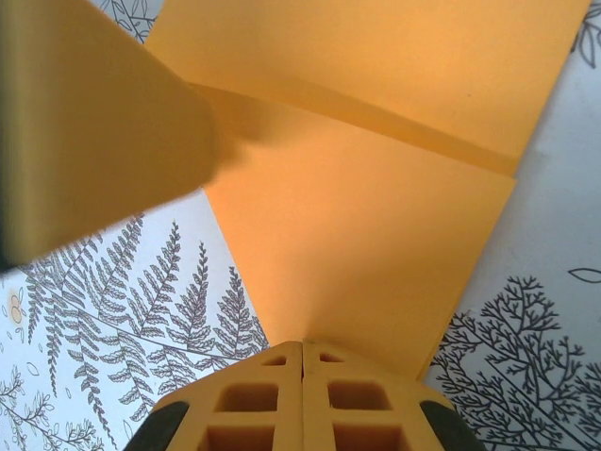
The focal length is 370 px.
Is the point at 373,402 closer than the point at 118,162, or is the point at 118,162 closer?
the point at 118,162

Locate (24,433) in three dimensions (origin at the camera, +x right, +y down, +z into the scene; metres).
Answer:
(-0.137, 0.103, 0.184)

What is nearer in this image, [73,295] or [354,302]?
[354,302]

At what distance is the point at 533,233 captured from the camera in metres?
0.07

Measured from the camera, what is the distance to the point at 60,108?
4.3 centimetres

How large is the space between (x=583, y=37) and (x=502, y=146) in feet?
0.07

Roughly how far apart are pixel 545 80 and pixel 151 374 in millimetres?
138

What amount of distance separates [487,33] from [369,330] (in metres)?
0.07

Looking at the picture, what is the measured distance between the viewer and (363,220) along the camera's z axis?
83 millimetres

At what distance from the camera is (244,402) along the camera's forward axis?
0.241ft

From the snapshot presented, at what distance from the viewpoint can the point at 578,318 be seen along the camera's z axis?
0.07 m

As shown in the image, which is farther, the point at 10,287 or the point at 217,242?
the point at 10,287

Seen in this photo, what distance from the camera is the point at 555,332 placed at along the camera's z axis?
6.8 cm

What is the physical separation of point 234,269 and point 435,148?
0.06 meters

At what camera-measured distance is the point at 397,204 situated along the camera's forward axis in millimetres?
79

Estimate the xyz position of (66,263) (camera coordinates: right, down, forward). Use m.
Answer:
(-0.095, 0.015, 0.150)

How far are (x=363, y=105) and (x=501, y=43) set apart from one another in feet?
0.09

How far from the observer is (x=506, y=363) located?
0.07 metres

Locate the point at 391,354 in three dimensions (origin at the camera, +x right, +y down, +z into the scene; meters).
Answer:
(0.020, 0.029, 0.083)

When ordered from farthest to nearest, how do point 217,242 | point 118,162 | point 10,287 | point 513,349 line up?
point 10,287 → point 217,242 → point 513,349 → point 118,162

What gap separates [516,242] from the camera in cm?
7.0

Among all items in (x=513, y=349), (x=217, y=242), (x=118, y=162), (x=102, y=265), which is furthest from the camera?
(x=102, y=265)

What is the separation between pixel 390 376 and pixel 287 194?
47mm
